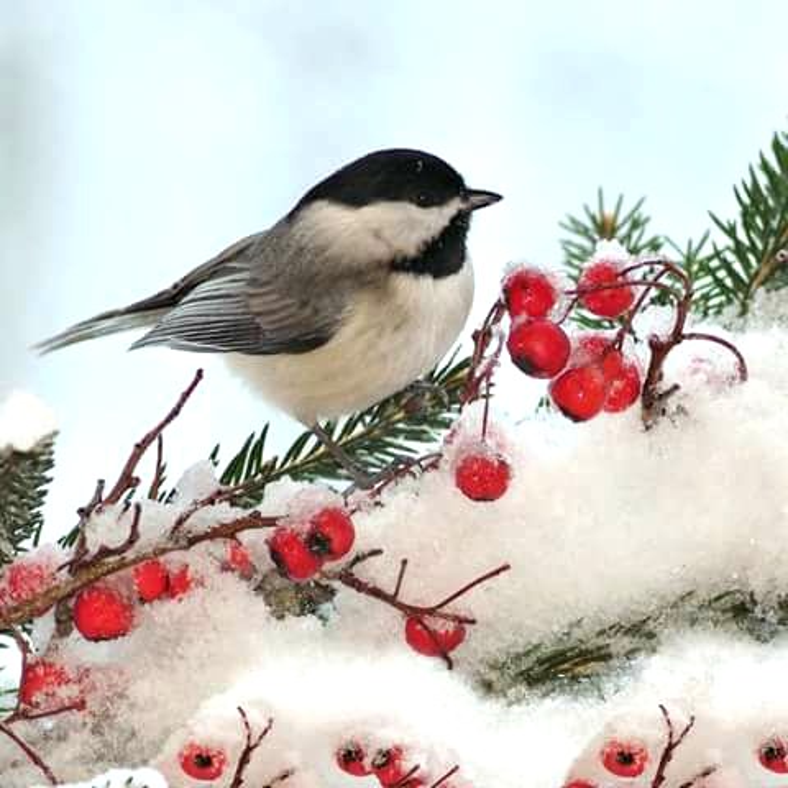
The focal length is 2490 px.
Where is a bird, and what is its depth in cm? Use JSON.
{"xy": [329, 293], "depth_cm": 62.6}
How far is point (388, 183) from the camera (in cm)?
62.4
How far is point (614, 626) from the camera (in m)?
0.429
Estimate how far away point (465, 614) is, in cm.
42.7
